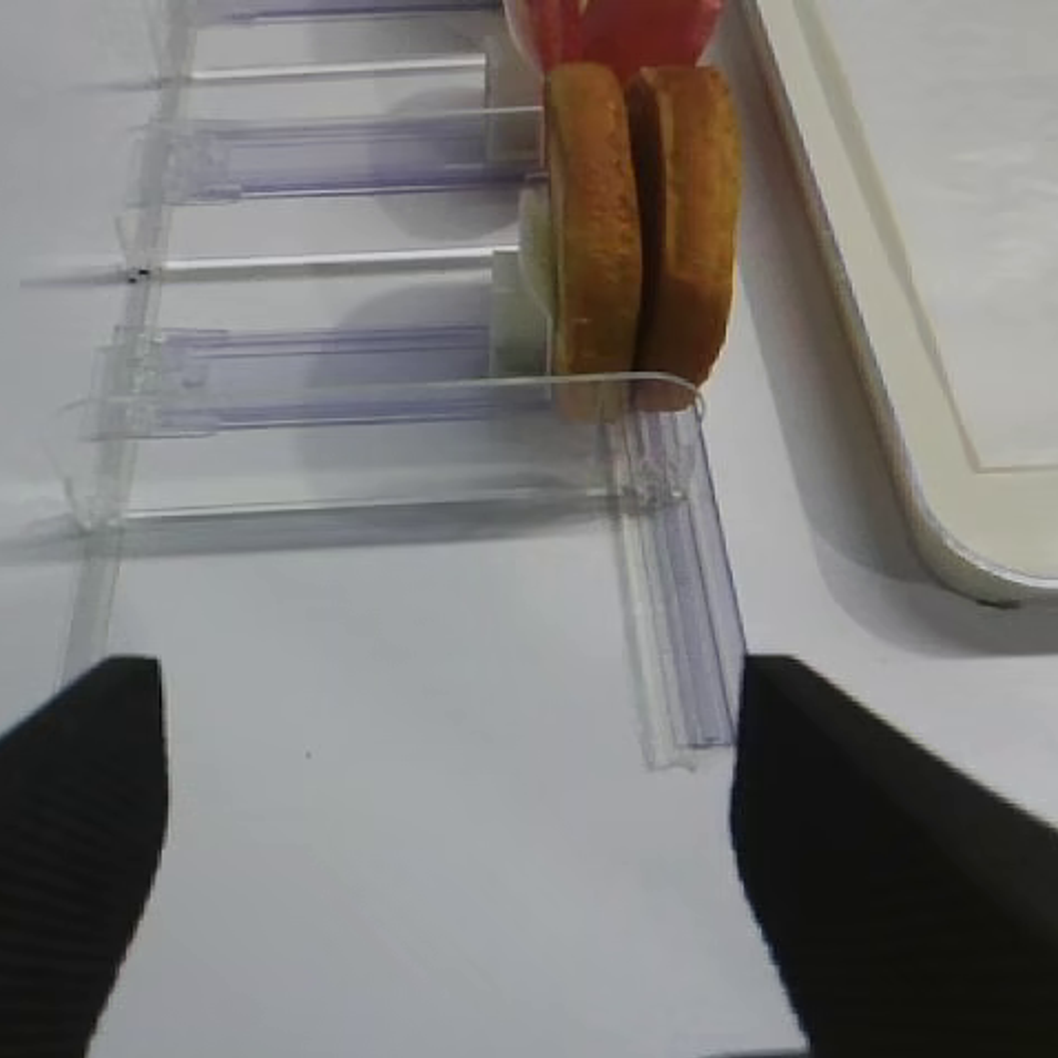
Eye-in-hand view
<question>Could a parallel gripper set to 0.91 cm close around the all-brown domed bun at (678, 105)?</question>
<answer>no</answer>
<question>How long is the all-brown domed bun at (678, 105) from one end to the other?</question>
<answer>About 8.2 cm, I think.</answer>
